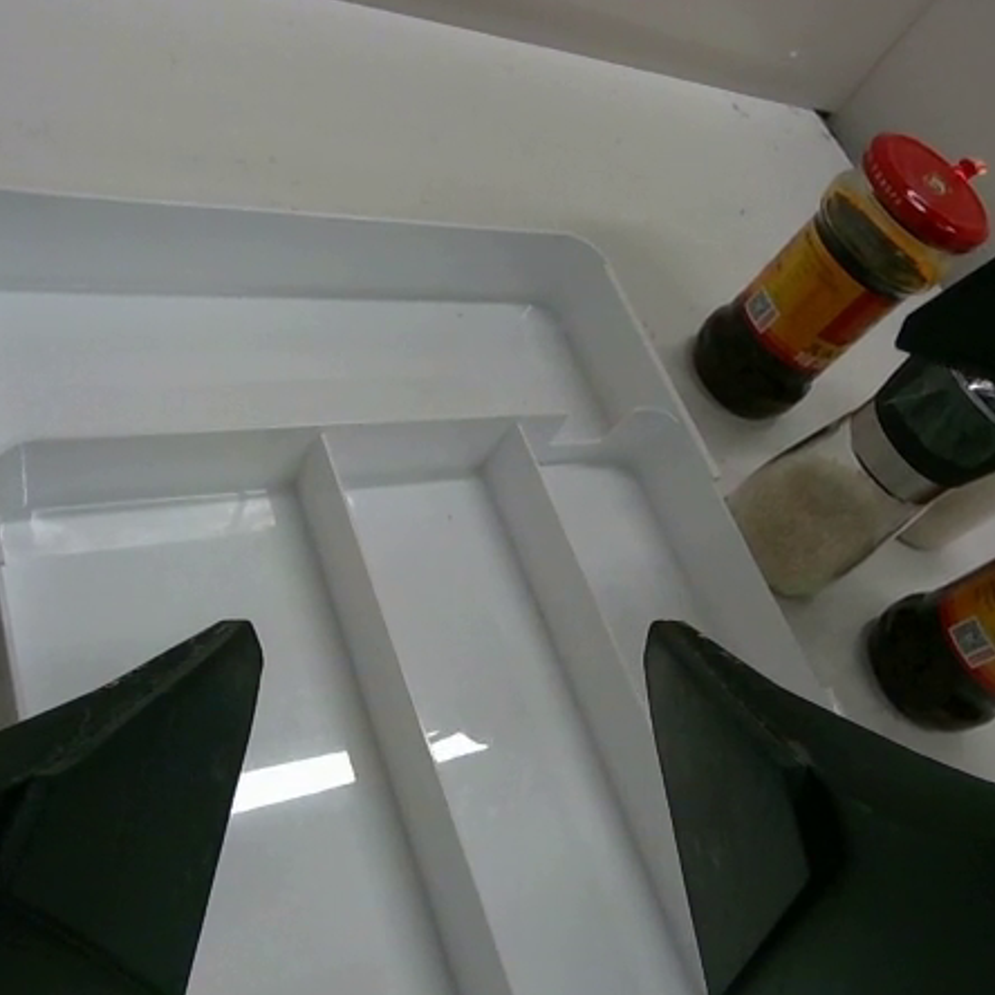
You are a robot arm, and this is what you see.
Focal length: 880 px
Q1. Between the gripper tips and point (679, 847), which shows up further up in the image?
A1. the gripper tips

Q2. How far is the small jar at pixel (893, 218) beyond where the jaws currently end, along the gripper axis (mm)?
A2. 254 mm

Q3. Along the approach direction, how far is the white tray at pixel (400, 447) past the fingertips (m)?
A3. 0.148 m

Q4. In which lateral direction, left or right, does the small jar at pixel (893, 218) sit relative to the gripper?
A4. right

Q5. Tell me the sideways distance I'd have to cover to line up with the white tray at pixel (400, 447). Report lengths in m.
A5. 0.023 m to the left

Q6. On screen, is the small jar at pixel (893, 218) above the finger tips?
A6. yes

